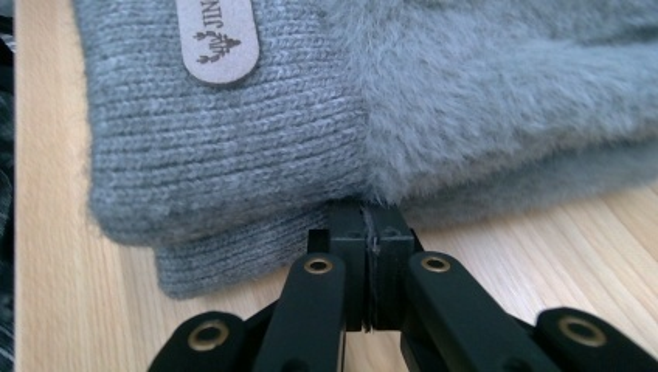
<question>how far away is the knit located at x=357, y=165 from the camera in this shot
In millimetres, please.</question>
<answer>Around 89 millimetres</answer>
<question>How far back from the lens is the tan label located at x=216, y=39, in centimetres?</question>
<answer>Around 8.1 centimetres</answer>
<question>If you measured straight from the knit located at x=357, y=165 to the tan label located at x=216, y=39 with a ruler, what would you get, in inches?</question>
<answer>Around 1.8 inches</answer>
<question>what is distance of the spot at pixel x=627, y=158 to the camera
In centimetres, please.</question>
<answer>Around 10.4 centimetres</answer>
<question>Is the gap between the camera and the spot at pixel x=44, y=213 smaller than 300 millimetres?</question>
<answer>Yes</answer>
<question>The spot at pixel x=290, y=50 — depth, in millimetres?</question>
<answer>Around 86 millimetres</answer>
